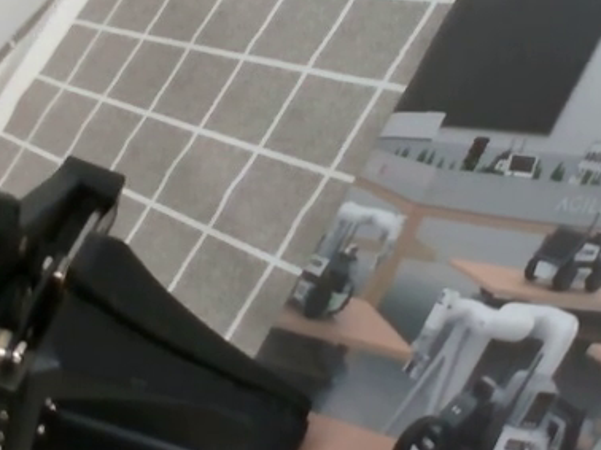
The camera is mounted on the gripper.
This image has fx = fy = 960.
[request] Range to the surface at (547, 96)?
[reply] Close to 0.252 m.
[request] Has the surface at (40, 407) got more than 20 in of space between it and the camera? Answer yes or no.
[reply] No.
